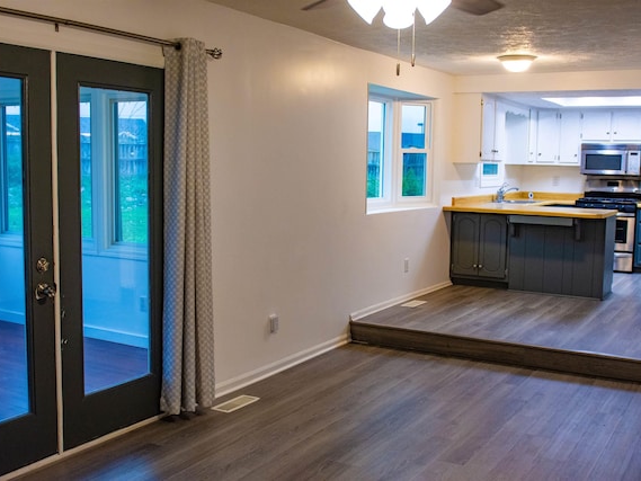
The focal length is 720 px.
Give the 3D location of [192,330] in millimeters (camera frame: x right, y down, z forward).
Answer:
(-704, 494, 3937)

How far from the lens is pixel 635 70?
258 inches

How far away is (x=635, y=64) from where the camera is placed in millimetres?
6238

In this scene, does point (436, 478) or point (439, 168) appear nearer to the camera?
point (436, 478)

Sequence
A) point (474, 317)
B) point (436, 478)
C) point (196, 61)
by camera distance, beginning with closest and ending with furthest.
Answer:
point (436, 478), point (196, 61), point (474, 317)

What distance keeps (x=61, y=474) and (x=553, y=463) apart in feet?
7.58

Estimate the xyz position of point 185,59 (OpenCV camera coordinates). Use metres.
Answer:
(-0.72, -0.97, 3.84)

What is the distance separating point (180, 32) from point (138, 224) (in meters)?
1.10

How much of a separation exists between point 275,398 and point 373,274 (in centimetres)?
200

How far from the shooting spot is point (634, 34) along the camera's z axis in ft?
15.7

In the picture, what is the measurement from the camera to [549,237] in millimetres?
7082

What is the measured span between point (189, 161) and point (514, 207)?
462cm

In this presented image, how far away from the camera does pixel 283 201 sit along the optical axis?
4900 millimetres

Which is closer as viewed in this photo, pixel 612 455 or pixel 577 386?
pixel 612 455

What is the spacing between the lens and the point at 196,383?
4083 mm

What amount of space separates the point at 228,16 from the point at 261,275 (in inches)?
64.6

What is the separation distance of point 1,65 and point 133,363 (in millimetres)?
1657

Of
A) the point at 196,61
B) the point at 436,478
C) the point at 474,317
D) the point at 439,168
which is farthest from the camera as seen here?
the point at 439,168

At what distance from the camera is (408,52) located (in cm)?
583

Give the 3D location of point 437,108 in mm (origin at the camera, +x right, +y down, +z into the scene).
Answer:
(1174, -1321, 7175)

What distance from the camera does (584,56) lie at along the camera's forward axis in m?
5.82

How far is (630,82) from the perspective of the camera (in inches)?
259

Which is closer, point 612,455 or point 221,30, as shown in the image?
point 612,455
